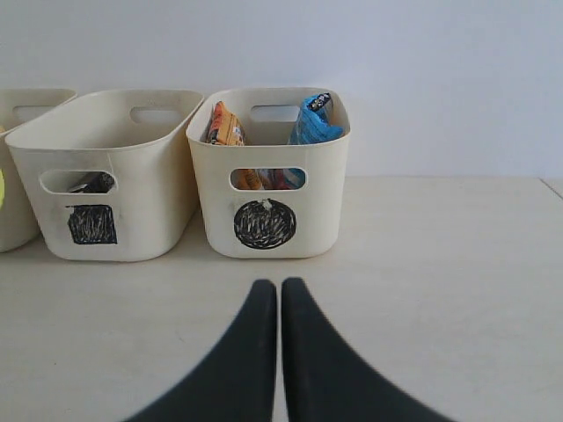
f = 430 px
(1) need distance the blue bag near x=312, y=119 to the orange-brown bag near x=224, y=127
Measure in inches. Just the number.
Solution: 4.3
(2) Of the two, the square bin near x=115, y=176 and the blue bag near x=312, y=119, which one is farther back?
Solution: blue bag
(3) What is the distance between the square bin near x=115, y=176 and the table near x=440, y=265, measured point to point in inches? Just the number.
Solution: 14.2
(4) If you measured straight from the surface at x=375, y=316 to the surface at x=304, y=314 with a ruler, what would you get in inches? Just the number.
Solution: 13.6
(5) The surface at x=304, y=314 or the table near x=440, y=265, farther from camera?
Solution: table near x=440, y=265
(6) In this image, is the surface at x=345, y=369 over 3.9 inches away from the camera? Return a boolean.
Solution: false
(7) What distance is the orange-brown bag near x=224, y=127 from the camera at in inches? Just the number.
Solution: 20.8
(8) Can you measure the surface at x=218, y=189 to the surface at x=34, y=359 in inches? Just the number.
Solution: 8.7
